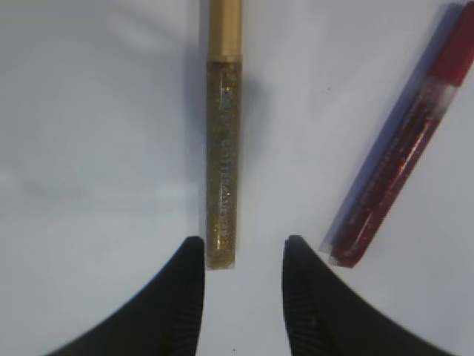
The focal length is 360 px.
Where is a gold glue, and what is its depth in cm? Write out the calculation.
Pixel: (223, 170)
Opposite edges: (206, 134), (239, 135)
Size in pixels = sqrt((239 - 206)**2 + (135 - 134)**2) = 33 px
True size ~ 1.4 cm
Distance from the camera = focal length * true size / size in pixels = 360 * 1.4 / 33 = 15.3 cm
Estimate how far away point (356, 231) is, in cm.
17.4
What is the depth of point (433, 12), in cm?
14.9
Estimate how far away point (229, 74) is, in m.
0.140
